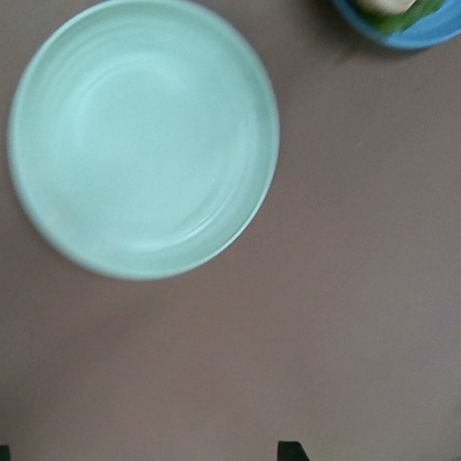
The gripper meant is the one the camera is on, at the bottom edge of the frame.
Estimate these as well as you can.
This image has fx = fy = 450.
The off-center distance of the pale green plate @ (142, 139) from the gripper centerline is 1.5 centimeters left.
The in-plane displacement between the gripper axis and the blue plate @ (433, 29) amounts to 21.6 centimeters right and 24.7 centimeters up.
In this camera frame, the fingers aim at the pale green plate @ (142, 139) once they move up.
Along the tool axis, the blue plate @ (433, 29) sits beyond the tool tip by 21.4 centimeters.
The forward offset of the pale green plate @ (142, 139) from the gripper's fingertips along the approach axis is 19.3 centimeters.
